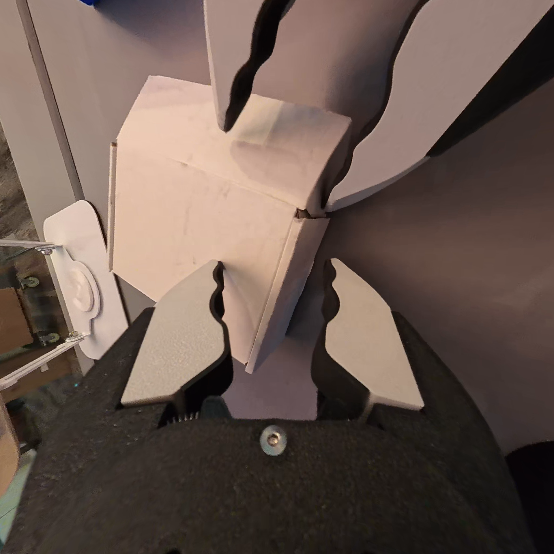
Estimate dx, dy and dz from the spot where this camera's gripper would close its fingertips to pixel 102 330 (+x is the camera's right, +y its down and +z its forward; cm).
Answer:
(-25.3, 8.6, 19.5)

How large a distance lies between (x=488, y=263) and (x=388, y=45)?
127 millimetres

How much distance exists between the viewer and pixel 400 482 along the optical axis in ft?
0.144

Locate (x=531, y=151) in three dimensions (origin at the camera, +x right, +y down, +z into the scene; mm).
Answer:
(118, -58, 108)

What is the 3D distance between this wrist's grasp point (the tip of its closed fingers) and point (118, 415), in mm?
104

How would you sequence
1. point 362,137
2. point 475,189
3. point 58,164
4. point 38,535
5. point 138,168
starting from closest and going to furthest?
1. point 38,535
2. point 362,137
3. point 475,189
4. point 138,168
5. point 58,164

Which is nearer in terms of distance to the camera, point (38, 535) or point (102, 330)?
point (38, 535)

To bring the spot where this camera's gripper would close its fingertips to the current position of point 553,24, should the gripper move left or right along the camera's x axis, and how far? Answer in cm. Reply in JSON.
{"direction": "right", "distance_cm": 6.4}

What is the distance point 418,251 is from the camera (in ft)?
0.453

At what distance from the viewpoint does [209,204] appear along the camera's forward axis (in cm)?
13.7

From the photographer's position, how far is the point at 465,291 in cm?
13.1

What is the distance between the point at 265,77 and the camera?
157 mm

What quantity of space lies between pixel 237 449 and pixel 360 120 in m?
0.166

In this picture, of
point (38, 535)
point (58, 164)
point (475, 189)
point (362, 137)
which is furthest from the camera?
point (58, 164)

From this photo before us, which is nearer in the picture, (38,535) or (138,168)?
(38,535)

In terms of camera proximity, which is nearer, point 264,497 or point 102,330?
point 264,497

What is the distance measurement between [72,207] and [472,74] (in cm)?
40.3

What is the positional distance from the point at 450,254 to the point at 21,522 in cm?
17.8

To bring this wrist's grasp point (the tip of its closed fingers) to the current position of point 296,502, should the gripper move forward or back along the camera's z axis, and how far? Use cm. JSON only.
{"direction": "back", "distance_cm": 10.3}

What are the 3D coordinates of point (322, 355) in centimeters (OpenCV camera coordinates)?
(1.5, 2.5, 7.5)

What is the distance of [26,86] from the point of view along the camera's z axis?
0.300 meters

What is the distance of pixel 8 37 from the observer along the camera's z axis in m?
0.294

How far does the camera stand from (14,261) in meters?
2.476

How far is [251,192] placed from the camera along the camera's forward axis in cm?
12.3

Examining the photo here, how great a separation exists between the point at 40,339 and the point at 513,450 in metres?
3.433

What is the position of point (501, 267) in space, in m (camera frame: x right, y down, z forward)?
(0.118, -0.005, 0.122)

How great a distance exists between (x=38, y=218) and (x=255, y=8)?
476mm
